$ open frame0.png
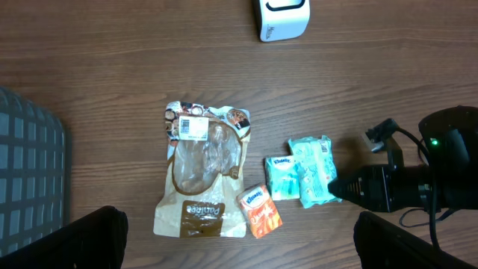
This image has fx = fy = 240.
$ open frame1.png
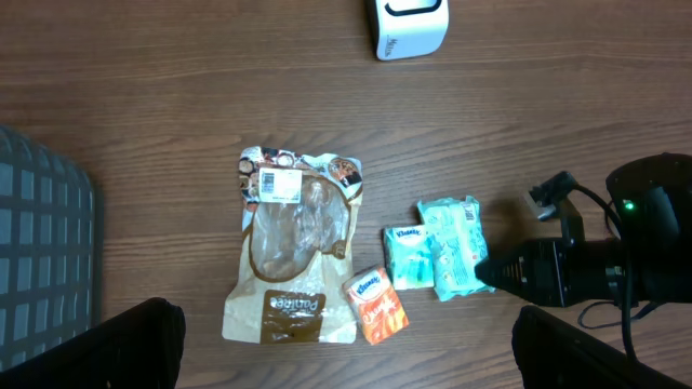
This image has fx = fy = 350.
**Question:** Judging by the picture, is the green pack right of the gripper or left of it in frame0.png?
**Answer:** right

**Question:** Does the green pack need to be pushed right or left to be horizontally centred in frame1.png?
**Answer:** left

